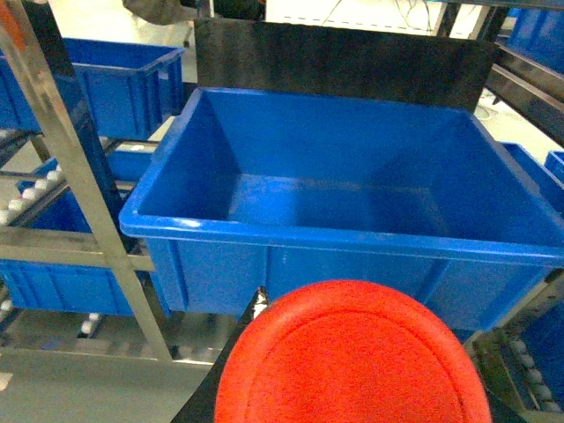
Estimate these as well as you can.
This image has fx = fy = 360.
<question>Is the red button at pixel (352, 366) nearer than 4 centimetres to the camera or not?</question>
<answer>no</answer>
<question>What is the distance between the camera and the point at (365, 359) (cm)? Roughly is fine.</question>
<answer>6 centimetres</answer>
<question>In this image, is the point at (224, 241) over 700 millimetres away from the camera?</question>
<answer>no</answer>
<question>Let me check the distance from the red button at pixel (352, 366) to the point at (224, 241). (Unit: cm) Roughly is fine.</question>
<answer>26 centimetres</answer>
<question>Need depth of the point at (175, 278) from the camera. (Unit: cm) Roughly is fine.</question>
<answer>38 centimetres</answer>
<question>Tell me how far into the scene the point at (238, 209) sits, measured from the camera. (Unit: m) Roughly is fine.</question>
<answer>0.62 metres</answer>
